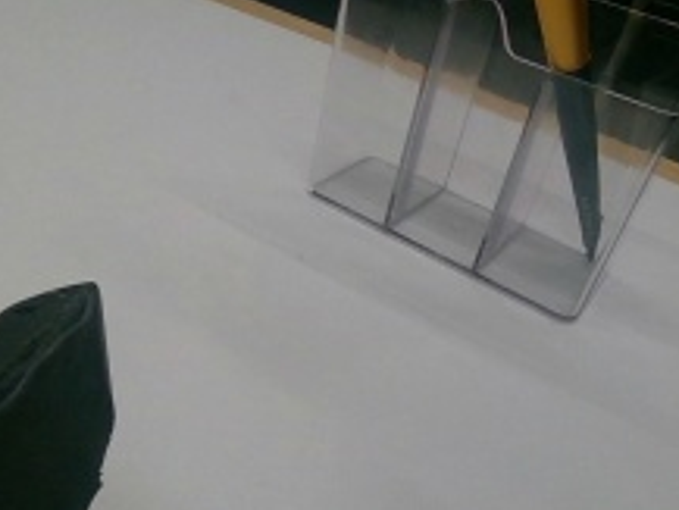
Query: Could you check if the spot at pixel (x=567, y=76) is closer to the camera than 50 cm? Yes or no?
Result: yes
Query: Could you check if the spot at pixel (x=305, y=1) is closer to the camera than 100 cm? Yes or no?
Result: no
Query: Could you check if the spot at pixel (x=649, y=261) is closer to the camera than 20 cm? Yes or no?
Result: no
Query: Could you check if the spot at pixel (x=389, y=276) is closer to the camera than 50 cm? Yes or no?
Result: yes
